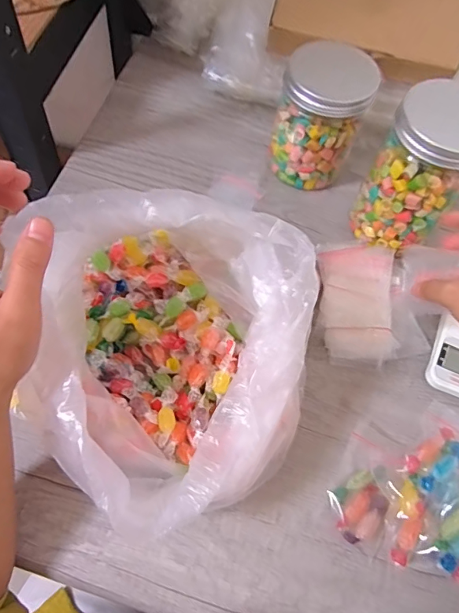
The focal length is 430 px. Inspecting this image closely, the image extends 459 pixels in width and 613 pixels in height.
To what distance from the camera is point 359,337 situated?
416 mm

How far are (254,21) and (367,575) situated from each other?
23.13 inches

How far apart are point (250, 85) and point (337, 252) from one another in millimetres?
238

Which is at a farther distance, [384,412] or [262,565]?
[384,412]

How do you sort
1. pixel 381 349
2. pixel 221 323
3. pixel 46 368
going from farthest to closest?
1. pixel 381 349
2. pixel 221 323
3. pixel 46 368

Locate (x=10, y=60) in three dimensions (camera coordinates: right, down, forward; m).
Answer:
(-0.202, -0.219, 0.423)

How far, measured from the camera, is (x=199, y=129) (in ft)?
1.81

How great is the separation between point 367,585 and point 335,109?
424 mm

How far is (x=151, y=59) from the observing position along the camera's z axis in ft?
2.02

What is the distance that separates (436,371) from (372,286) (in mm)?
99

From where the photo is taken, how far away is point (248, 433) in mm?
275

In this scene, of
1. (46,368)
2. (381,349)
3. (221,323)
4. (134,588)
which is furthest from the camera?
(381,349)

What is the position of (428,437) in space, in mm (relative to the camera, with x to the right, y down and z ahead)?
(164, 111, 356)

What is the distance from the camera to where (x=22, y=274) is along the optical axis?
8.30 inches

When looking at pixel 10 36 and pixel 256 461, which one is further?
pixel 10 36

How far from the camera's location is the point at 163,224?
0.30 metres

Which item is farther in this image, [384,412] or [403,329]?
[403,329]

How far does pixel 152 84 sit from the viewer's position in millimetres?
587

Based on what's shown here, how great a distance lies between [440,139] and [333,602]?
0.38 m

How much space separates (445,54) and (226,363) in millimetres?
415

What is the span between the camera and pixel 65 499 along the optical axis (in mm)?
318

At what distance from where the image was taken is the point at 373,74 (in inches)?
17.72

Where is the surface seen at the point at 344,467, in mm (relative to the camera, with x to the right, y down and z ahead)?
(96, 136, 351)
